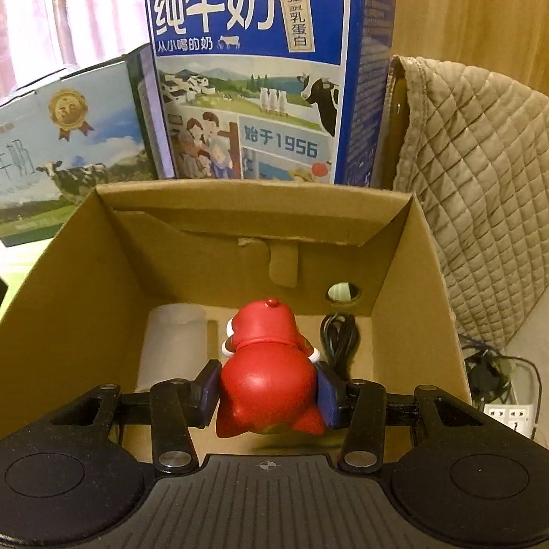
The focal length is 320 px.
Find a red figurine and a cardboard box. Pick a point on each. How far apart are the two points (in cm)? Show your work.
Red figurine: at (269, 378), depth ≈ 11.5 cm
Cardboard box: at (222, 246), depth ≈ 21.5 cm
Offset in the image plane ≈ 7.1 cm
Depth offset = 21.5 - 11.5 = 10.0 cm
Straight-line distance = √(offset in the image plane² + depth offset²) = √(7.1² + 10.0²) = 12.3 cm
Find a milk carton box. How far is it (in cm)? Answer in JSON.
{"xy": [271, 88], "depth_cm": 21.7}
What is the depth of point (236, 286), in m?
0.248
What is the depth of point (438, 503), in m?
0.041
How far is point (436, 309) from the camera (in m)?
0.130
